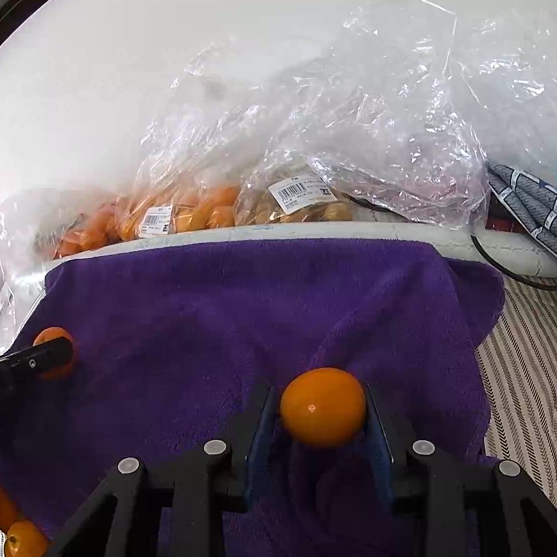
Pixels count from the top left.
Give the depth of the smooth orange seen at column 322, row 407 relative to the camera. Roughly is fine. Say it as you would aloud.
Four inches
